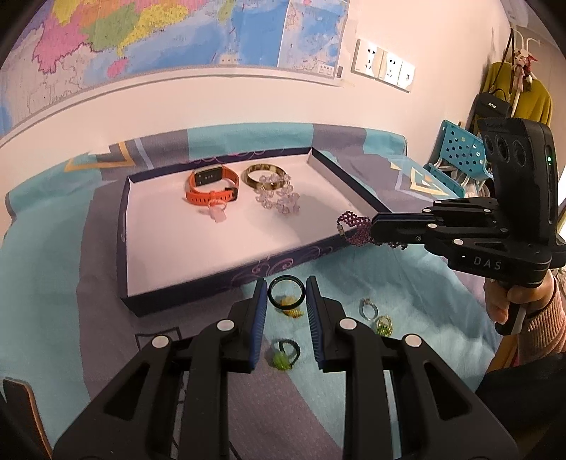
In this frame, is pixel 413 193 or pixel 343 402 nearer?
pixel 343 402

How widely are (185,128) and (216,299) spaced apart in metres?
0.298

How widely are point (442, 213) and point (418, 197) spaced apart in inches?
9.56

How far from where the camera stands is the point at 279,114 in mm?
385

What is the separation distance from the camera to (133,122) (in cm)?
26.2

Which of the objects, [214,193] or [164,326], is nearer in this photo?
[164,326]

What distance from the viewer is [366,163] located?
415mm

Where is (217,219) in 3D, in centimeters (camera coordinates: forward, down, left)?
(23.1, -0.9, 7.4)

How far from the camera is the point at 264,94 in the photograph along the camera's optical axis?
1.125 feet

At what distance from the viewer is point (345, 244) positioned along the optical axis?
0.232m

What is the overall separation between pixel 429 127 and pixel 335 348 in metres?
0.883

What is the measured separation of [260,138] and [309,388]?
0.385m

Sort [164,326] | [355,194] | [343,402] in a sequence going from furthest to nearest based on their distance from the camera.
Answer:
[355,194] → [164,326] → [343,402]

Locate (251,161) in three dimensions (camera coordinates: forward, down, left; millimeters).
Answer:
(314, -100, 50)

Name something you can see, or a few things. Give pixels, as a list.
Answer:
- dark purple beaded mesh bracelet (356, 226)
- thin black ring (286, 290)
- teal-and-grey patterned cloth (42, 269)

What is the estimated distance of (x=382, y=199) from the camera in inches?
12.82

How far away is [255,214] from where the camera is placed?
0.828ft

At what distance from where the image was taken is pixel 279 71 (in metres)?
0.322
